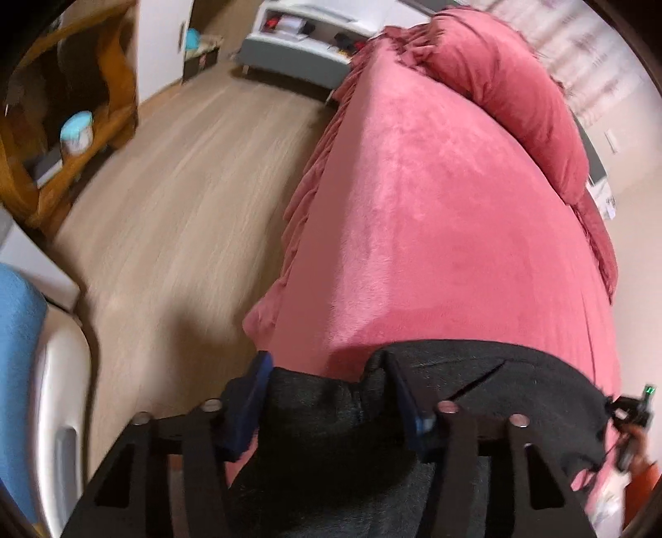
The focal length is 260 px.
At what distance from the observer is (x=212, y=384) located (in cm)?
49.6

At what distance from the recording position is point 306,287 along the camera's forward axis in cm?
21.0

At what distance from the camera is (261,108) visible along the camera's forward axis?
0.86 metres

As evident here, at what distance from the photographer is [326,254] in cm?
20.1

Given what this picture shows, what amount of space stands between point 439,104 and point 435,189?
0.29 metres

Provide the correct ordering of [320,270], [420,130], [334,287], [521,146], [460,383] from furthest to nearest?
[521,146] → [420,130] → [320,270] → [334,287] → [460,383]

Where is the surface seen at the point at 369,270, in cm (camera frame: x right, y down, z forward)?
(2.8, -1.0, 16.6)

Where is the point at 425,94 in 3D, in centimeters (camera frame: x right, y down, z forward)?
(18.2, -35.1, 34.0)

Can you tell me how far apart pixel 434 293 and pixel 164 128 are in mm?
1027

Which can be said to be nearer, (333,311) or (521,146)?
(333,311)

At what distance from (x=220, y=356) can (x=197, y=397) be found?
0.366 feet

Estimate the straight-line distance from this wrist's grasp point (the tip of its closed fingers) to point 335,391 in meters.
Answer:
0.03

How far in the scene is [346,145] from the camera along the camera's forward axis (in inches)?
11.11

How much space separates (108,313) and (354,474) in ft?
2.12

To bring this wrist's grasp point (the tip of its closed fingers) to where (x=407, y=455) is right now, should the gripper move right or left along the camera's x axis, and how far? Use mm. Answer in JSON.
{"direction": "right", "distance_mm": 39}

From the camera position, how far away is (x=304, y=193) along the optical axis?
1.424 feet

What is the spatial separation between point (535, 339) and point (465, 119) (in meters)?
0.41

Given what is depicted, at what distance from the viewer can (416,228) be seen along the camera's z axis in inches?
7.27

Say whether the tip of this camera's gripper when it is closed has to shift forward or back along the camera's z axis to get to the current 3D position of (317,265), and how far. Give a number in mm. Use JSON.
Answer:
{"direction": "forward", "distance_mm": 78}

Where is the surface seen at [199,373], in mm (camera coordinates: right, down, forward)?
(-283, 196, 494)

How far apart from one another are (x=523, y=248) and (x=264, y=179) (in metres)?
0.71

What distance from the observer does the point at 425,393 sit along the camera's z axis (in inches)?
3.30

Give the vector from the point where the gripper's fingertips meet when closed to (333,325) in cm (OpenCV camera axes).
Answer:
(0.4, -1.1, 2.4)

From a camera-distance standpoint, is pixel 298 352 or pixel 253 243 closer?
pixel 298 352

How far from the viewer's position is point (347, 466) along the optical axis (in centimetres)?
9.1

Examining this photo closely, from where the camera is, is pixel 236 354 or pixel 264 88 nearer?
pixel 236 354

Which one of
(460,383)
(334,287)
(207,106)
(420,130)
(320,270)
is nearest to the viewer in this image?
(460,383)
